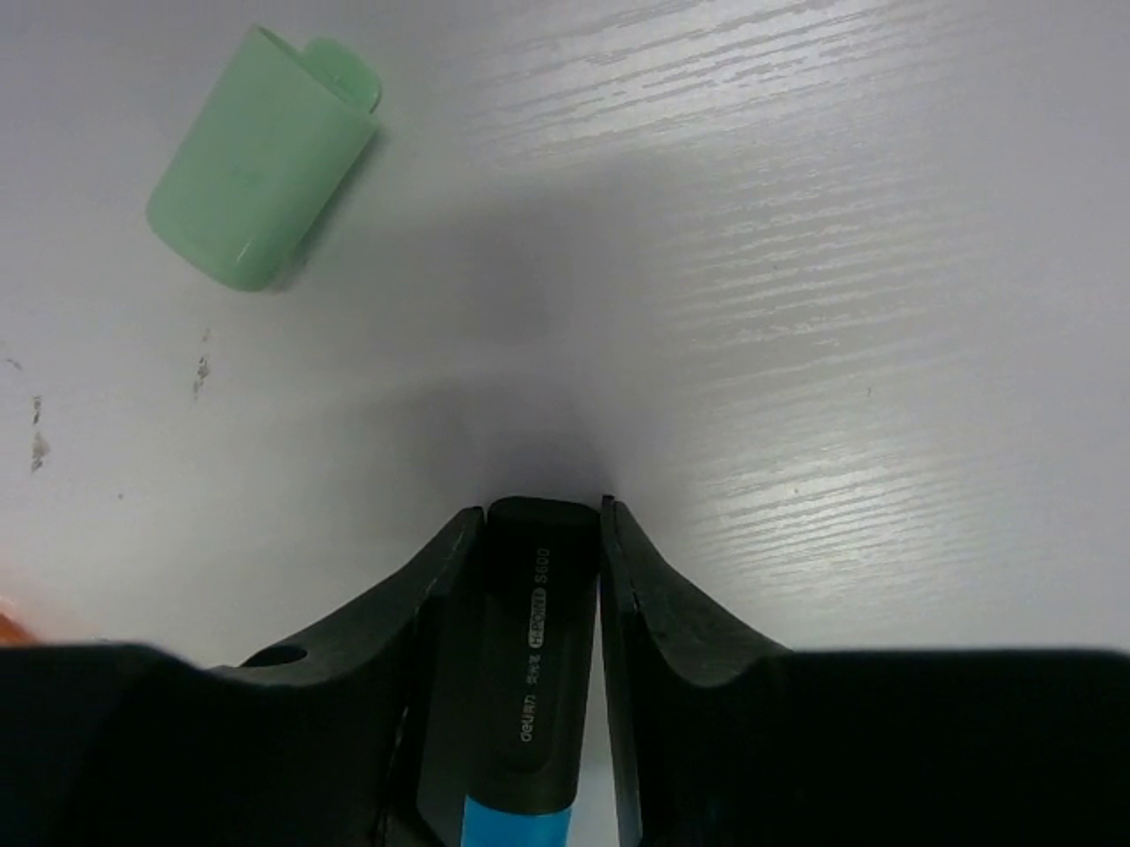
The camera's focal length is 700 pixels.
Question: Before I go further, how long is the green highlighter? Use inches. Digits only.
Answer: 1.8

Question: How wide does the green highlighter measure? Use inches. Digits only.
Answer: 1.0

